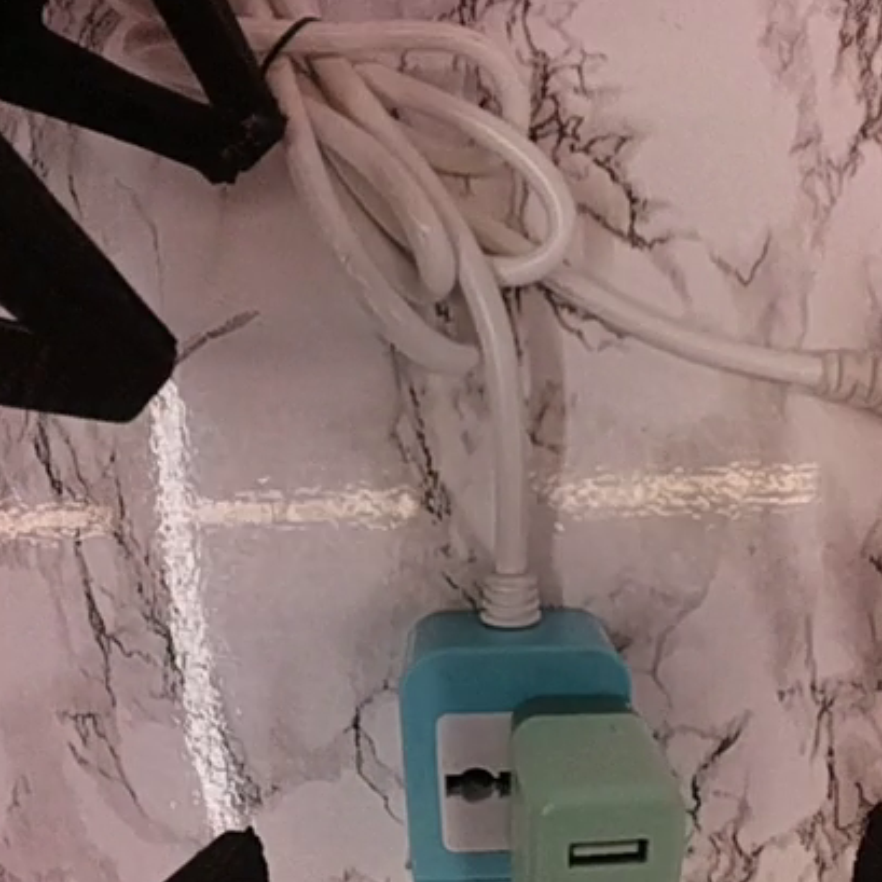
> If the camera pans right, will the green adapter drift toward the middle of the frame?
yes
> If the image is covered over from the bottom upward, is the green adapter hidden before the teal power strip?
yes
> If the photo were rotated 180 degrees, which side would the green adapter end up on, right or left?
left
